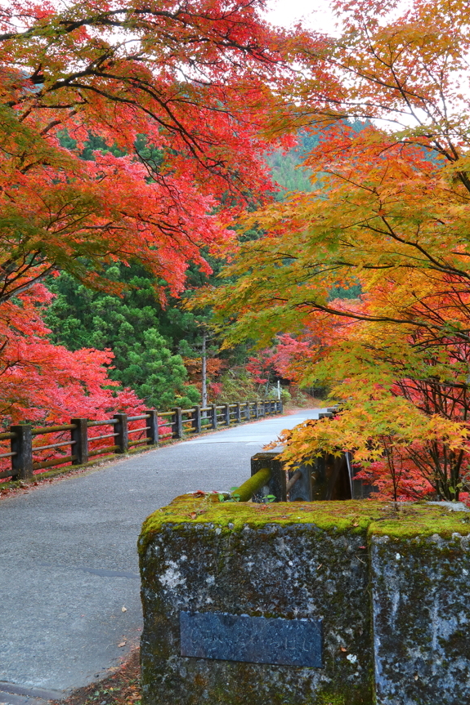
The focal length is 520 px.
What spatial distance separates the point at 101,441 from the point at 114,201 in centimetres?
831

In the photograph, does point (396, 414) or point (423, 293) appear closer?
point (396, 414)

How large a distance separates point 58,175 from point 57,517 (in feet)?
18.1

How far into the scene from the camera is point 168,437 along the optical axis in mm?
16501

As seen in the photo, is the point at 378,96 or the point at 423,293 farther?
the point at 423,293

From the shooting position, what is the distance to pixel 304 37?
4.22 m

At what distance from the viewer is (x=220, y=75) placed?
6269 mm

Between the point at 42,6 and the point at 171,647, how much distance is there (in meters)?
7.90

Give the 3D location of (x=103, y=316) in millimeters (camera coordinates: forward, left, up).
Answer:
(26708, 6805, 1863)

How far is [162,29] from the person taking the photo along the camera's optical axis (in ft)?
19.3

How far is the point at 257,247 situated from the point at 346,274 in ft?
2.90

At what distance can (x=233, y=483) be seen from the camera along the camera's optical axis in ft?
26.8

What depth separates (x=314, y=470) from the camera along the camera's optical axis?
18.1ft

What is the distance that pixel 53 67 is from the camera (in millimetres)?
6120

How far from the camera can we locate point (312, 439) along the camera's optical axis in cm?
326

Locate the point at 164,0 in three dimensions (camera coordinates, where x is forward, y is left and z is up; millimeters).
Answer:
(5929, 817, 4091)

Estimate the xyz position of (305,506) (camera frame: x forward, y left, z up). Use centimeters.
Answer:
(242, -32, -71)

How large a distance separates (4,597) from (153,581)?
2572 mm

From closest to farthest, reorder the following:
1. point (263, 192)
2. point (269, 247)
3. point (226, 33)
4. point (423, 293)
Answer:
point (269, 247)
point (423, 293)
point (226, 33)
point (263, 192)

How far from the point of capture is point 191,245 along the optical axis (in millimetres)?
8443

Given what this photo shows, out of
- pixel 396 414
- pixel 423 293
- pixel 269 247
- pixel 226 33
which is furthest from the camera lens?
pixel 226 33

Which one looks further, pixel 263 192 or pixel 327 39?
pixel 263 192

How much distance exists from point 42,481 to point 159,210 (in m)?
5.16
